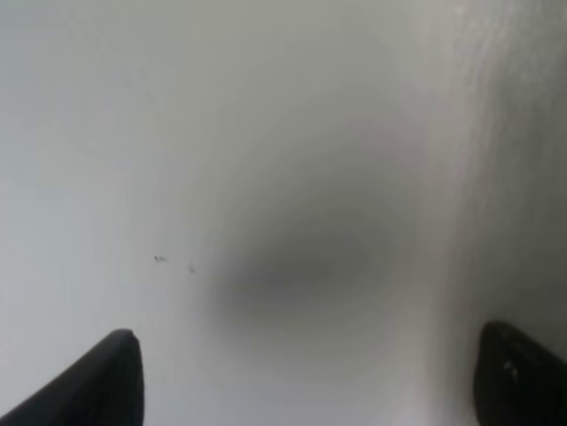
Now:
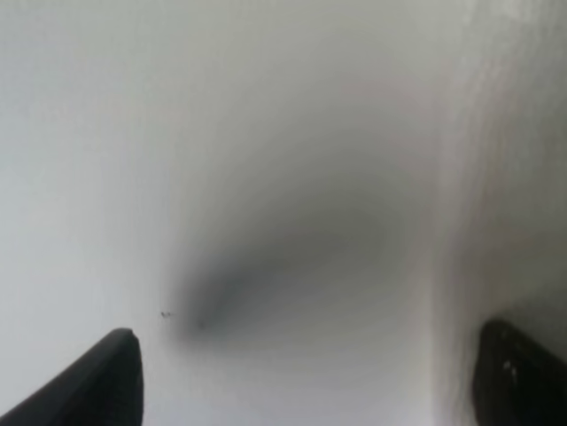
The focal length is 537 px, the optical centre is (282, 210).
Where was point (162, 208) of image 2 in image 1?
[169, 158]
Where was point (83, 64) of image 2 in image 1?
[109, 25]
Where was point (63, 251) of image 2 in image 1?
[76, 194]
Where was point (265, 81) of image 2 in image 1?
[267, 47]
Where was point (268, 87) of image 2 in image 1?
[270, 52]
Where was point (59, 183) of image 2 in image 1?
[78, 131]
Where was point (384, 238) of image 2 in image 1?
[366, 192]
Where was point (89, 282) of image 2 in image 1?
[97, 224]
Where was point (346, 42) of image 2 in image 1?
[339, 15]
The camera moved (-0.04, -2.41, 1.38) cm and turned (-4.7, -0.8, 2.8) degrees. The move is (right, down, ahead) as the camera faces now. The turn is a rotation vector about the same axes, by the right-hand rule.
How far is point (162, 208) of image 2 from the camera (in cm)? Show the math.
In image 1: (169, 158)
Lens distortion: small
With the camera's turn undone = (169, 158) rotated by (4.7, 0.8, -2.8) degrees = (172, 119)
Shift in y = 119 − 208 = -89 px
Pixels from centre = 119 − 210 = -91 px
Depth = (focal length × move down − pixels from centre × move ahead) / shift = (537 × (-2.41) − (-91) × 1.38) / (-89) = (-1294.17 − (-125.58)) / (-89) = -1168.59 / (-89) = 13.1 cm
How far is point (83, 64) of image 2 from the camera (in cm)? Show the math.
In image 1: (109, 25)
Lens distortion: small
With the camera's turn undone = (109, 25) rotated by (4.7, 0.8, -2.8) degrees = (102, -16)
Shift in y = -16 − 64 = -80 px
Pixels from centre = -16 − 210 = -226 px
Depth = (focal length × move down − pixels from centre × move ahead) / shift = (537 × (-2.41) − (-226) × 1.38) / (-80) = (-1294.17 − (-311.88)) / (-80) = -982.29 / (-80) = 12.3 cm
